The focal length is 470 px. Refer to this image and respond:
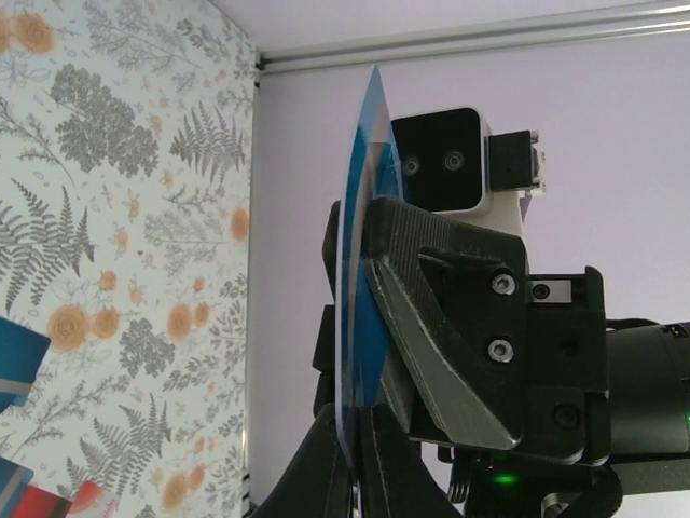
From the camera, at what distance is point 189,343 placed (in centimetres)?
55.8

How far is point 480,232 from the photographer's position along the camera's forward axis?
0.135m

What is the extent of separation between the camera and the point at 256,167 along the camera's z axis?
0.759 meters

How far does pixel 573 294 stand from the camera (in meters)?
0.160

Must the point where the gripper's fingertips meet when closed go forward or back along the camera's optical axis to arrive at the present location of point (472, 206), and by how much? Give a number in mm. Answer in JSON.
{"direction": "forward", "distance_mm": 87}

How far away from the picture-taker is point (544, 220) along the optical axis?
0.626 m

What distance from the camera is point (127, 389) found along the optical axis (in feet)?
1.535

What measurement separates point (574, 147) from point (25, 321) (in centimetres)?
64.2

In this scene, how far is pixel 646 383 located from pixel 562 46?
56.9cm

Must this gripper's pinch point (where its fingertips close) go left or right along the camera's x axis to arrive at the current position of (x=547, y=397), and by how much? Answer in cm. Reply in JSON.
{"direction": "right", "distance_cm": 5.7}

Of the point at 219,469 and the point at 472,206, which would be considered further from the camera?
the point at 219,469

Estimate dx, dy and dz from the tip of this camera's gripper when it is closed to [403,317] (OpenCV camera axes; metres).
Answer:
(0.011, -0.021, 0.010)

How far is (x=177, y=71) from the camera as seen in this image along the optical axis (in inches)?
20.72

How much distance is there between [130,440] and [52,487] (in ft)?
0.288

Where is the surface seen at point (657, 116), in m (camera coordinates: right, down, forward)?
(0.399, -0.182, 0.585)

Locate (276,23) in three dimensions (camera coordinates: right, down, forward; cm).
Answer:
(-9.4, -32.5, 64.0)

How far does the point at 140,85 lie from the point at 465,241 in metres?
0.457

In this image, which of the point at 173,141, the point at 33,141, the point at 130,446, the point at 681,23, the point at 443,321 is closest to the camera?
the point at 443,321

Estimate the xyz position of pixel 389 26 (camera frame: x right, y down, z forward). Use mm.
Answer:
(62, -321, 640)

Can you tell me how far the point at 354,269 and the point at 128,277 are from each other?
0.433 metres

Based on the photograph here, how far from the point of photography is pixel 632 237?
1.944 feet

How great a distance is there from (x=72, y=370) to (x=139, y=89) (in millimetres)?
280

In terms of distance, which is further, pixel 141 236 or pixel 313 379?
pixel 313 379

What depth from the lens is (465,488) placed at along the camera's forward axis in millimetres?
227

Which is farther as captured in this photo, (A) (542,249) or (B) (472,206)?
(A) (542,249)

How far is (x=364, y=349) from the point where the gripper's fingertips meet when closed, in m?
0.016

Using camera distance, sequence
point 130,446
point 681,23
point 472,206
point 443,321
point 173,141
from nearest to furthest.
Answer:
point 443,321 → point 472,206 → point 130,446 → point 173,141 → point 681,23
